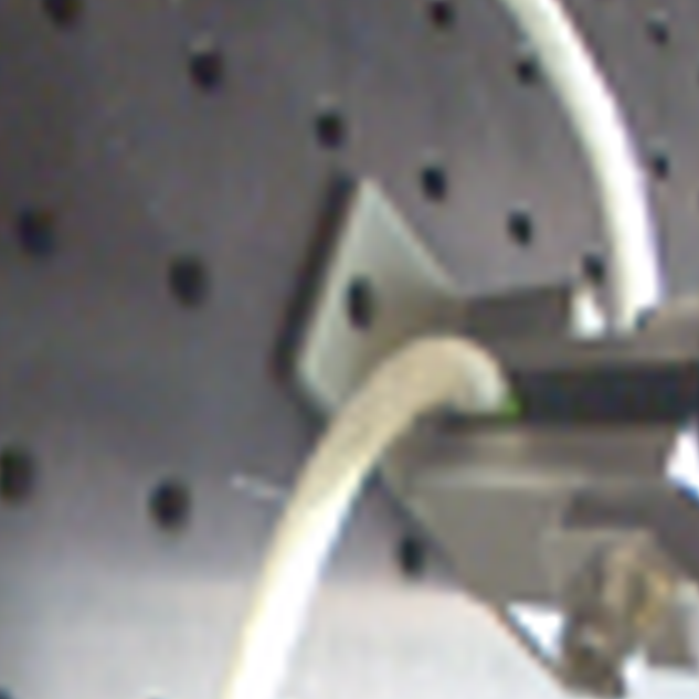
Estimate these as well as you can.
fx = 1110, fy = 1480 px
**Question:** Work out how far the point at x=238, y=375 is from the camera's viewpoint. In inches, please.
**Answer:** 6.5

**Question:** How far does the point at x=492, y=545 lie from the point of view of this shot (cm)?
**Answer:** 13.9

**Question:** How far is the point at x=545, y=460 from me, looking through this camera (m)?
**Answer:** 0.129

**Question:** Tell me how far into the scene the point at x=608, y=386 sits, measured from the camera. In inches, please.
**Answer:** 5.3

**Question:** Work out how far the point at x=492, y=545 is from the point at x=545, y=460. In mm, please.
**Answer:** 14

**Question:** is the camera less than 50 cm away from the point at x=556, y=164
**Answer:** Yes

